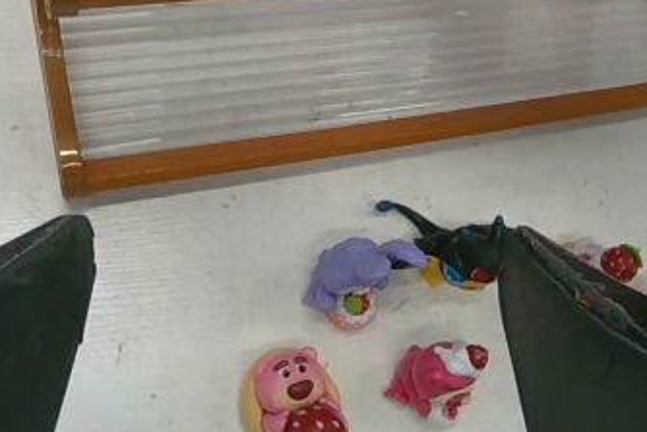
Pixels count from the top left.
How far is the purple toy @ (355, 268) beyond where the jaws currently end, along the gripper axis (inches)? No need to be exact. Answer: 5
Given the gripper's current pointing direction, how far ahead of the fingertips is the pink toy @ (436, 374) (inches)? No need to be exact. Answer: 3
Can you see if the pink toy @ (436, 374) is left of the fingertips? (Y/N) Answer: N.
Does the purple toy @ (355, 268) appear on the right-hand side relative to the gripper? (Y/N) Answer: Y.
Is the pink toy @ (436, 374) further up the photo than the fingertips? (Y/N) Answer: N.
